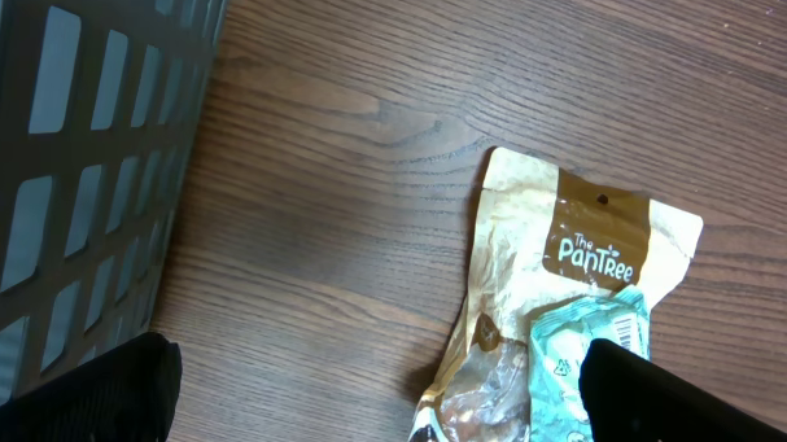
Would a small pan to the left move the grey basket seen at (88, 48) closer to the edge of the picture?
no
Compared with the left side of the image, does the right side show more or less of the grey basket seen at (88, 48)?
less
